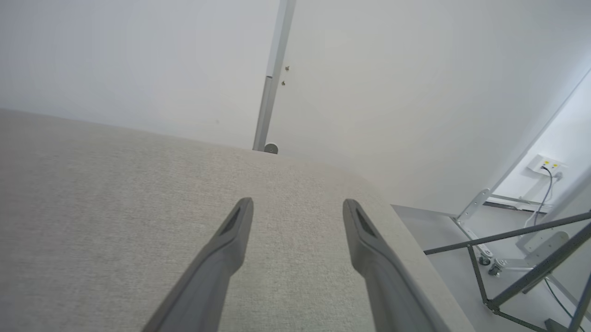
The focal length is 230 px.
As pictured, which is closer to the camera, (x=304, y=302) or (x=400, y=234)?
(x=304, y=302)

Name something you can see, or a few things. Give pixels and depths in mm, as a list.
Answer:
- grey post (274, 92): 600 mm

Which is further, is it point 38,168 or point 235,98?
point 235,98

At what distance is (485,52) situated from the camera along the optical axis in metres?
0.63

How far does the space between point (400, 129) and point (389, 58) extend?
0.746 ft

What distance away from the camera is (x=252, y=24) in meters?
0.49

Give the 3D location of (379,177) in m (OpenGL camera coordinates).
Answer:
(0.310, -0.048, -0.825)

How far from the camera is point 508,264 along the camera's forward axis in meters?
0.86

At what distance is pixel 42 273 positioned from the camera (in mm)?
152

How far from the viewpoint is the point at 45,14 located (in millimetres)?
425

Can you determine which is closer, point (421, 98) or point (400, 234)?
point (400, 234)

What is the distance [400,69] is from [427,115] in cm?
18.7

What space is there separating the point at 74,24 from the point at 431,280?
774 millimetres

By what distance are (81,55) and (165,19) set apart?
0.21 m

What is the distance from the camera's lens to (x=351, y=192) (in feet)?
1.27

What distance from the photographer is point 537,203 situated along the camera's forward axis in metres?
1.31

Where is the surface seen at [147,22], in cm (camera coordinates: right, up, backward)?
(-30.1, 29.5, -46.1)

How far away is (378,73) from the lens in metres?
0.62
